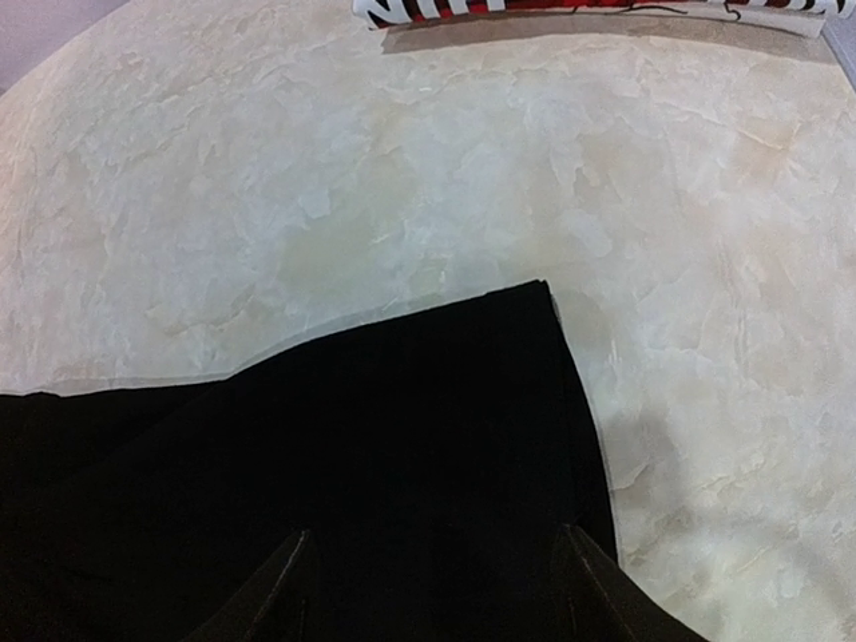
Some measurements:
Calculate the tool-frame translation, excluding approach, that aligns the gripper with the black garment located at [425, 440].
Left: 0.1 inches and down: 1.4 inches.
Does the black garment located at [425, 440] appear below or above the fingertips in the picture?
Above.
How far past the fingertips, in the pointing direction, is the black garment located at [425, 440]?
About 3.2 inches.
